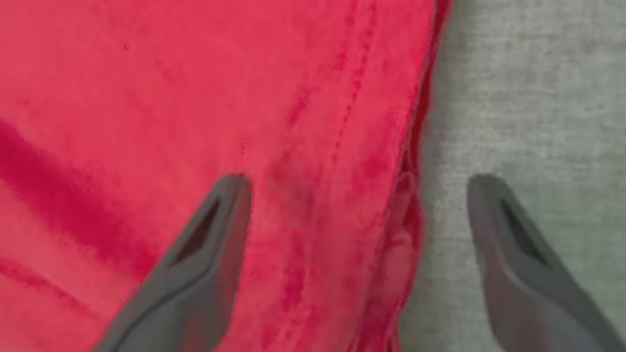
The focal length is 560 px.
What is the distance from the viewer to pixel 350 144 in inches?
4.71

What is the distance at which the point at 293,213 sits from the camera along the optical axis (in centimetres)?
13.1

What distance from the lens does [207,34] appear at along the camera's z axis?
136 millimetres

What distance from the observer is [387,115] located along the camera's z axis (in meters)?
0.114

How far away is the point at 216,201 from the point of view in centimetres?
9.9

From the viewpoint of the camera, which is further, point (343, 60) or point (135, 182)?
point (135, 182)

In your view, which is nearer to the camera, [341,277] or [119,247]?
[341,277]

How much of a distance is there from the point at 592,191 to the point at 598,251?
12 millimetres

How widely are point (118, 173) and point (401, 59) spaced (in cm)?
9.0

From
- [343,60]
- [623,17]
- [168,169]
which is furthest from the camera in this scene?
[168,169]

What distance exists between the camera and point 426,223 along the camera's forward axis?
121 millimetres

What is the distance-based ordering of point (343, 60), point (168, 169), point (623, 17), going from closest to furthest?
point (623, 17), point (343, 60), point (168, 169)

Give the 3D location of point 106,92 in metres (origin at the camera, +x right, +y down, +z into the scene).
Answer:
(-0.057, -0.023, 0.155)

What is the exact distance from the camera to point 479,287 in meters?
0.116

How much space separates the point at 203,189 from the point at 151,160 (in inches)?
0.74

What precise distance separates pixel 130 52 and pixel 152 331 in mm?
95

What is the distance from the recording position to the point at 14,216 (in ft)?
0.553

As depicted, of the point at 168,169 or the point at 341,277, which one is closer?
the point at 341,277

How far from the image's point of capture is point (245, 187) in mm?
104

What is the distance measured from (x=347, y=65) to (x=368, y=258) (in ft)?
0.138

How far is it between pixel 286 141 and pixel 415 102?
0.110ft

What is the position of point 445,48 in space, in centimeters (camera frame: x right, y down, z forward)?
(2.8, -2.7, 11.4)

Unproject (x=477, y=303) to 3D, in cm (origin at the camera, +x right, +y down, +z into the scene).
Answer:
(3.5, 2.7, 11.7)
